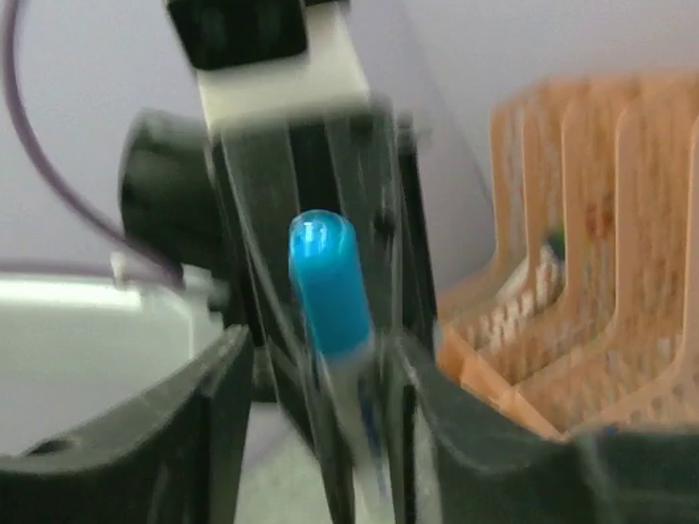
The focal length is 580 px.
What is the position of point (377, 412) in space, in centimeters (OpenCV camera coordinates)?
(0.7, 3.7, 14.1)

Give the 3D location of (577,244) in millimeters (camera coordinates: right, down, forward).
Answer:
(232, -18, 588)

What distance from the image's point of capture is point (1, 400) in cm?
63.6

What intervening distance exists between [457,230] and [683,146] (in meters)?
0.457

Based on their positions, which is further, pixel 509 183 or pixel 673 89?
pixel 509 183

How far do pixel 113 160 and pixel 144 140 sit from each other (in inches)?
18.00

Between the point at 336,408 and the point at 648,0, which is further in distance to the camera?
the point at 648,0

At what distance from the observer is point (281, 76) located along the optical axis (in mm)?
199

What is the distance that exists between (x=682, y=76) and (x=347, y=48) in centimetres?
40.1

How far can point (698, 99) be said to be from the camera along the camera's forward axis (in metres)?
0.484

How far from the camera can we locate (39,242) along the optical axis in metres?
0.646

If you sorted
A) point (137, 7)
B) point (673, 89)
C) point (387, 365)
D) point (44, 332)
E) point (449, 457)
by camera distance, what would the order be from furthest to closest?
point (137, 7)
point (673, 89)
point (44, 332)
point (387, 365)
point (449, 457)

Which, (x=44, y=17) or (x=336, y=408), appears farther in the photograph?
(x=44, y=17)

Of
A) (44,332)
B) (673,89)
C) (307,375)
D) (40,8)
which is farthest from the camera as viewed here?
(40,8)

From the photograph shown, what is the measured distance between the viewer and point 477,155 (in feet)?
3.036

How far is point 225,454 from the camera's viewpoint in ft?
0.368

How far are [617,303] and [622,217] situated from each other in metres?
0.079

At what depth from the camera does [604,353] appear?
0.528 metres

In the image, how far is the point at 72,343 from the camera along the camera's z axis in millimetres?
292

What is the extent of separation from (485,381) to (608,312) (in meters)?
0.160

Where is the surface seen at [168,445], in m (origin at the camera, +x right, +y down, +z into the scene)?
(-0.025, 0.025, 0.078)

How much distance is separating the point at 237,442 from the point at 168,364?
182 mm

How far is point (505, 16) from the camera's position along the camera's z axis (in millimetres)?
737
